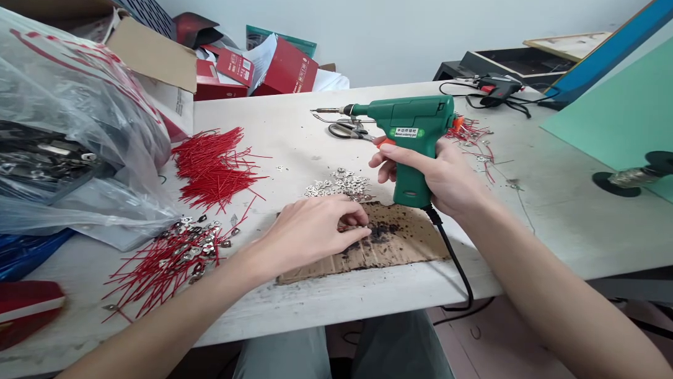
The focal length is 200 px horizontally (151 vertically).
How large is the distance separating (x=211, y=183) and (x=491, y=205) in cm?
35.9

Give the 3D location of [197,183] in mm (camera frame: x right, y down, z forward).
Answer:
(-223, -14, 305)

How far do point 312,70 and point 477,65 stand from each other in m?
0.69

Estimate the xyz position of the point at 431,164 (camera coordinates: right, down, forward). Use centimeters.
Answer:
(8.7, -3.1, 18.7)

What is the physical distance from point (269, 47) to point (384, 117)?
38.49 inches

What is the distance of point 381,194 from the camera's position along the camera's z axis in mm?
311

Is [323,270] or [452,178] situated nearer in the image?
[452,178]

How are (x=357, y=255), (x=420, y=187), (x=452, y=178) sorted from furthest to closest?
(x=357, y=255) → (x=420, y=187) → (x=452, y=178)

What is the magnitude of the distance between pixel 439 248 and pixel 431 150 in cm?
16.2

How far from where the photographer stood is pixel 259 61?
0.86 m

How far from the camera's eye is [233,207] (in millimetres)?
290

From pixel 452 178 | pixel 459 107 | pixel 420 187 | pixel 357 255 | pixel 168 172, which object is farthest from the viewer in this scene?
pixel 459 107

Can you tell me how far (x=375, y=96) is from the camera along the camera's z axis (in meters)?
0.47

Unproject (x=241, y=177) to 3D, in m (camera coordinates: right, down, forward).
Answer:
(-0.156, -0.026, 0.316)

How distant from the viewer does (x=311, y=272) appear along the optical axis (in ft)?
0.78

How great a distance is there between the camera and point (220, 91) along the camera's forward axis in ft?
2.49

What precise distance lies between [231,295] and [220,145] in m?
0.32

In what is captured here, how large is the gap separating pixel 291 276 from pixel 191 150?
31.5cm

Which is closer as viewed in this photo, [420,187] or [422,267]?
[420,187]

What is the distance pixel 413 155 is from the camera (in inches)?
7.67

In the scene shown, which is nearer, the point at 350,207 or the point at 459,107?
the point at 350,207

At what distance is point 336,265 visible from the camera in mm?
243

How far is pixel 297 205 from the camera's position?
0.740 ft
